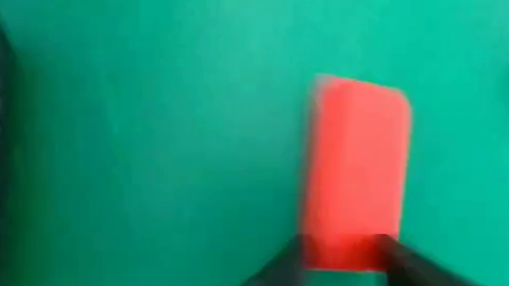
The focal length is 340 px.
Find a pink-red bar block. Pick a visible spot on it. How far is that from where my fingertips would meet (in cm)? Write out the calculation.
Where the fingertips would meet: pixel (339, 246), depth: about 10.9 cm
Pink-red bar block: pixel (354, 172), depth: about 10.6 cm
Forward = object depth - fingertip depth = 10.6 - 10.9 = -0.3 cm
Right of the fingertips: about 0.5 cm
Down from the fingertips: about -2.4 cm
Total distance = sqrt(forward^2 + right^2 + down^2) = sqrt((-0.3)^2 + 0.5^2 + (-2.4)^2) = 2.5 cm
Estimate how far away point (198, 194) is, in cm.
10.7
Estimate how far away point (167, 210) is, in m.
0.106
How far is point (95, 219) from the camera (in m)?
0.102
